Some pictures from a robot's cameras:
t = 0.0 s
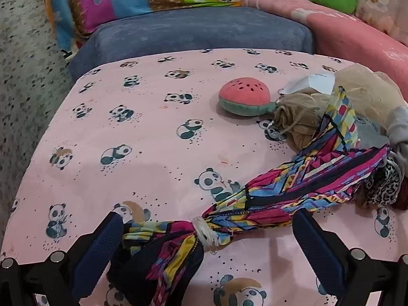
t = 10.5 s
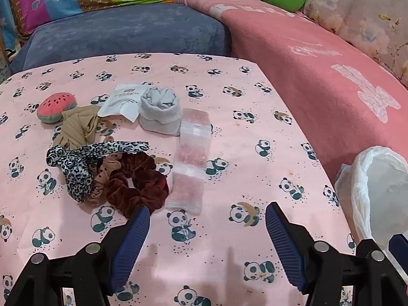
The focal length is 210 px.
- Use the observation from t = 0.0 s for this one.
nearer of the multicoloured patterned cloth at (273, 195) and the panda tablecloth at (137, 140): the multicoloured patterned cloth
